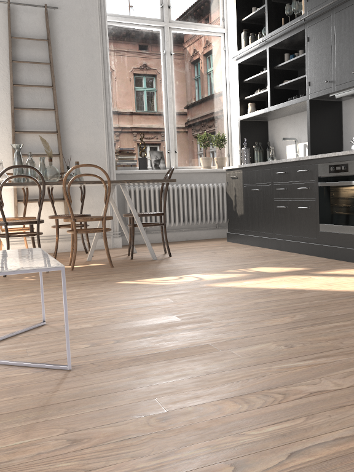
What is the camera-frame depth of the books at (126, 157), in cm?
700.8
